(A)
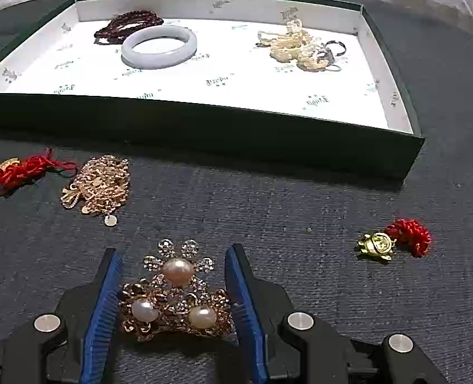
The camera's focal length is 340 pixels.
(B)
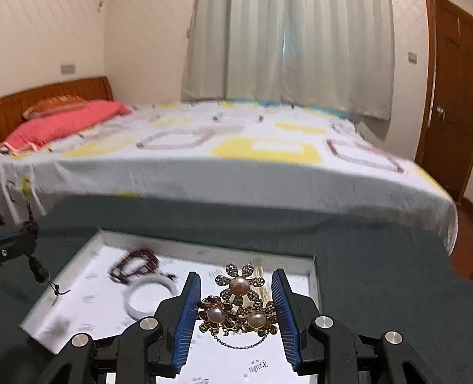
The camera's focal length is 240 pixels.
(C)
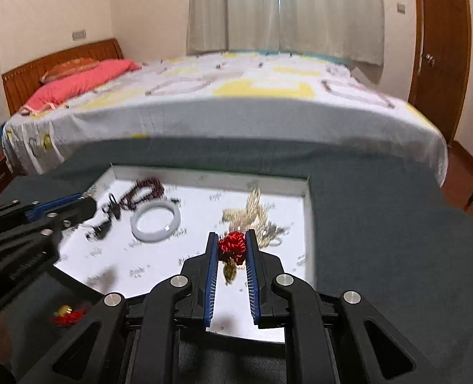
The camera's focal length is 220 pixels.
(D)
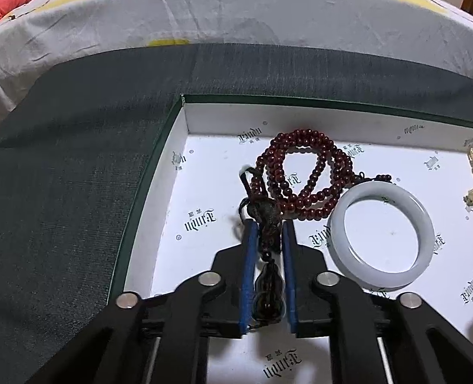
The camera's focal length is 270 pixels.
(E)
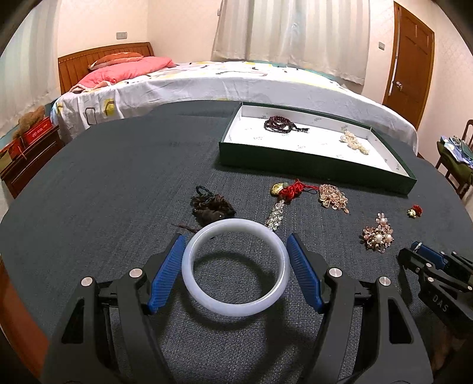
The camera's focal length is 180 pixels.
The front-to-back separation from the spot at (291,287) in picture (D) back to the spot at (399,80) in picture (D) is 185 millimetres.
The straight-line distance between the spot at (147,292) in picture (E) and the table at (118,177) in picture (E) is 216 millimetres.
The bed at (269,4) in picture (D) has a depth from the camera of 292 millimetres.
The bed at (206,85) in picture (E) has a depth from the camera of 560 millimetres.
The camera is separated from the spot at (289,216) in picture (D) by 153 millimetres.
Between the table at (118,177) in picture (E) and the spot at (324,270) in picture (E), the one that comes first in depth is the spot at (324,270) in picture (E).
